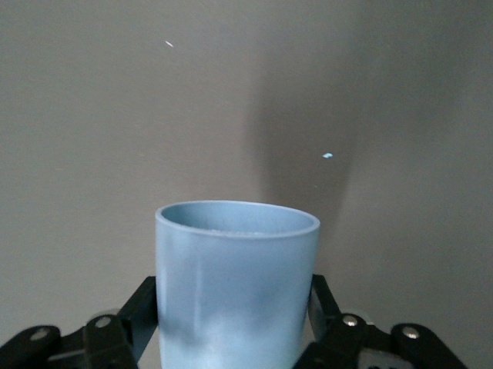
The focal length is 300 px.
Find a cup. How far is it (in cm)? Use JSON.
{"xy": [235, 260], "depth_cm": 11.4}
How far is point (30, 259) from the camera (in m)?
0.29
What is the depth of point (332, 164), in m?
0.26
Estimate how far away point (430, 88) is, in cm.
24.1
